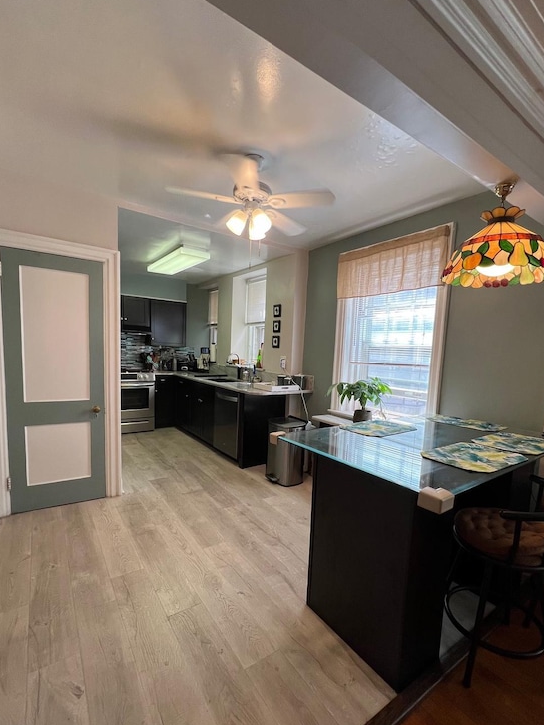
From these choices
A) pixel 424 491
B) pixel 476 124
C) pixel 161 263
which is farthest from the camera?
pixel 161 263

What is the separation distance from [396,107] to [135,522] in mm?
2907

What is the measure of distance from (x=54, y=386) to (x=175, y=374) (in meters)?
2.57

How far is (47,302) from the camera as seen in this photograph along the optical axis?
2.69 meters

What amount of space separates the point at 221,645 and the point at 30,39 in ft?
8.76

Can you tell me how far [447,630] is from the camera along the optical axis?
1.59 metres

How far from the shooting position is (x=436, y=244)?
269cm

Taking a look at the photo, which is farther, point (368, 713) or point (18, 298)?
point (18, 298)

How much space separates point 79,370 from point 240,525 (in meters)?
1.84

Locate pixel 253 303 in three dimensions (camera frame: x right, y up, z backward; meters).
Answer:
(-0.28, 0.89, -5.27)

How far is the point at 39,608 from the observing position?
166cm

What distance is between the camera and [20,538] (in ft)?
7.47

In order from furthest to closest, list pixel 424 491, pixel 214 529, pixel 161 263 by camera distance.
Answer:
pixel 161 263
pixel 214 529
pixel 424 491

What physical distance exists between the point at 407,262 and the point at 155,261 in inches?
137

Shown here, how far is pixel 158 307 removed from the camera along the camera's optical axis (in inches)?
228

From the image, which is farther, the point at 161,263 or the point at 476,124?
the point at 161,263

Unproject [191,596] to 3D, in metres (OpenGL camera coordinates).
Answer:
(-0.45, -1.31, -1.77)

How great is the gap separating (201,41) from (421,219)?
213 cm

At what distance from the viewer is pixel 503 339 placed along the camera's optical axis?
90.9 inches

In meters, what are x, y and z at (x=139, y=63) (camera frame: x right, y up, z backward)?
(-0.55, 1.23, -1.49)

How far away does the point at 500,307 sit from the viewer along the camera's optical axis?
2.34m

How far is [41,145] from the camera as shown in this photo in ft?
7.12

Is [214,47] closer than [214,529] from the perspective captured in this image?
Yes
